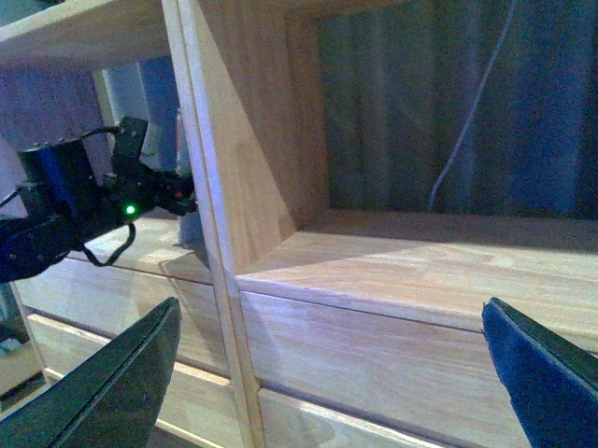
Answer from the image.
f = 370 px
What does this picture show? It shows a light wooden shelf unit with a black robot arm reaching into its left side, seen from between two dark gripper fingers.
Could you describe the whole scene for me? A pale wooden shelving unit with drawer-like panels along its lower part fills most of the view, with a dark blue backing behind the open shelf. On the left, a black robot arm with small green lights reaches toward a shelf compartment. Two dark, pointed gripper fingers poke in from the lower corners.
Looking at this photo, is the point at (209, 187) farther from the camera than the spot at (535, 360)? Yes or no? Yes.
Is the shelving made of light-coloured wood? Yes, the shelving has a pale wood look with visible grain.
